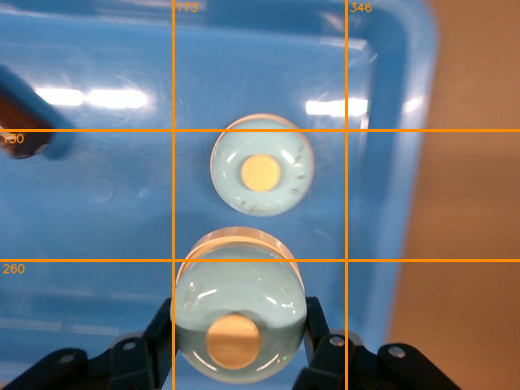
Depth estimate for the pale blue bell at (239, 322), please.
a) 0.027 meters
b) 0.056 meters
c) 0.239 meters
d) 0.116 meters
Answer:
d
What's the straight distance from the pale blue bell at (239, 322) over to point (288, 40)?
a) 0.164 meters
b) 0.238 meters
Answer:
a
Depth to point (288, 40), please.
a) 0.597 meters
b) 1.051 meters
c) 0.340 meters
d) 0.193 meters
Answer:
d
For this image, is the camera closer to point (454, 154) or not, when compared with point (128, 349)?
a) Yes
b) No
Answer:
b
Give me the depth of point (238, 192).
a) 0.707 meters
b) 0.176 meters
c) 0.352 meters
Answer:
b
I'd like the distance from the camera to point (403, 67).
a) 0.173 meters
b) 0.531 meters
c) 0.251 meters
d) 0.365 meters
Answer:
a
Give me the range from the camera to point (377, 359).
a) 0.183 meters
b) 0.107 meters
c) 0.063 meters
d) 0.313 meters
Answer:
b
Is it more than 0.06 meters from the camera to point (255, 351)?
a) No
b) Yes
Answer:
b
